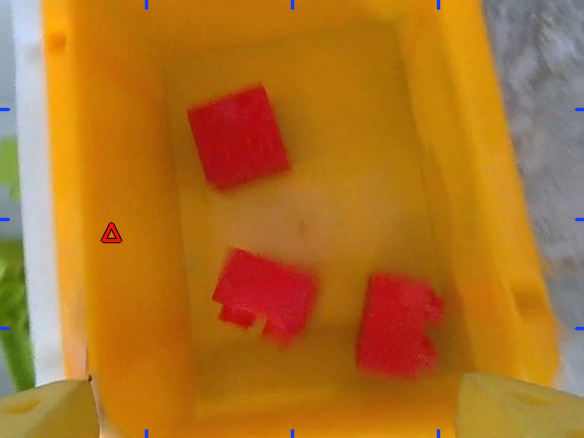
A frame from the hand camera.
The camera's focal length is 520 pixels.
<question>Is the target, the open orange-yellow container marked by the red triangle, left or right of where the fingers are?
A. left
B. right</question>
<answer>A</answer>
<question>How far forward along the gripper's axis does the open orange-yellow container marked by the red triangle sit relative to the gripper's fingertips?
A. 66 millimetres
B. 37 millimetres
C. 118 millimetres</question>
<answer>A</answer>
